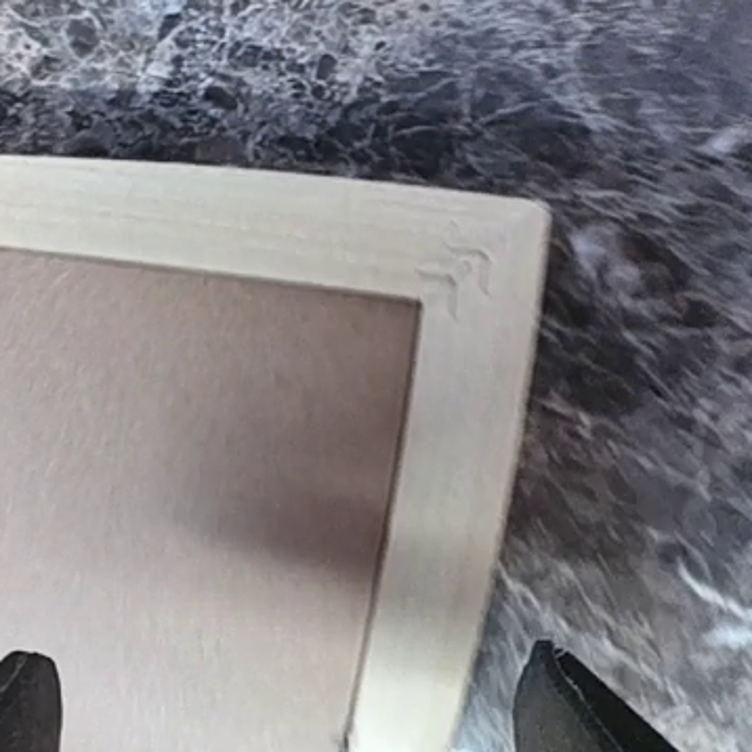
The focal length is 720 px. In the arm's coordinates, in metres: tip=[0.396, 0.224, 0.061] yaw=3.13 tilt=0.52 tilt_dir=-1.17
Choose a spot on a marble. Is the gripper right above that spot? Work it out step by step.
Marble: pixel (690, 34)
Spot straight below the gripper: (327, 618)
Error right in the picture ≈ 0.074 m
Error up in the picture ≈ 0.113 m
Picture right, in the arm's axes = (cos(yaw), sin(yaw)) = (cos(3.13), sin(3.13)) = (-1.000, 0.012)
Picture up, in the arm's axes = (-sin(yaw), cos(yaw)) = (-0.012, -1.000)
Move = error right × picture right + error up × picture up = 0.074 × (-1.000, 0.012) + 0.113 × (-0.012, -1.000) = (-0.075, -0.112) m
Goal = tip + move = (0.396, 0.224) + (-0.075, -0.112) = (0.321, 0.112) m
Distance to move = √((-0.075)² + (-0.112)²) = 0.135 m
Lined up (within 0.02 m)? 0.135 ≥ 0.02, so no
